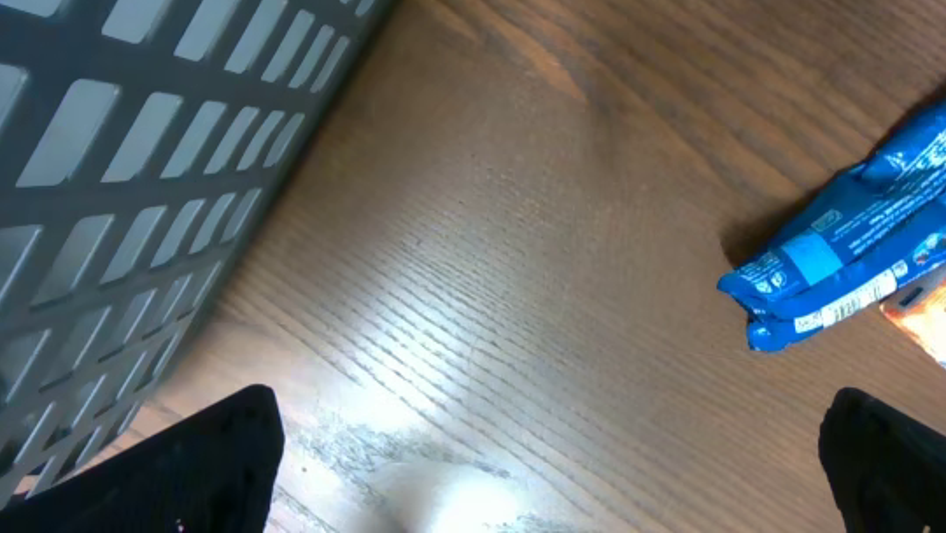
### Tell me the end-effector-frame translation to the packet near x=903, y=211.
right by 0.160 m, down by 0.036 m, forward by 0.158 m

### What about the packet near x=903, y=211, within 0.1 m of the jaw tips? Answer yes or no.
no

